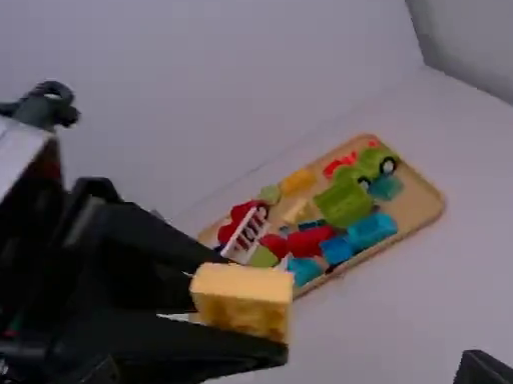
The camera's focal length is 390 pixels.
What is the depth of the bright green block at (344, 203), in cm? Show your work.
True size ≈ 6.2 cm
Opposite edges: (325, 216), (364, 190)
Apparent size = √((364 − 325)² + (216 − 190)²) = 47 px
Depth = focal length × true size / apparent size = 390 × 6.2 / 47 = 51.4 cm
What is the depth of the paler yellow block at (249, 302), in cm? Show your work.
True size ≈ 3.3 cm
Opposite edges: (191, 295), (288, 307)
Apparent size = √((288 − 191)² + (307 − 295)²) = 98 px
Depth = focal length × true size / apparent size = 390 × 3.3 / 98 = 13.1 cm
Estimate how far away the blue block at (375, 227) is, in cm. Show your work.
True size ≈ 6.2 cm
Opposite edges: (348, 241), (393, 219)
Apparent size = √((393 − 348)² + (241 − 219)²) = 50 px
Depth = focal length × true size / apparent size = 390 × 6.2 / 50 = 48.4 cm
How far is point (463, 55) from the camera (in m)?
0.657
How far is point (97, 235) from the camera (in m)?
0.156
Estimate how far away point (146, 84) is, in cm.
69.9
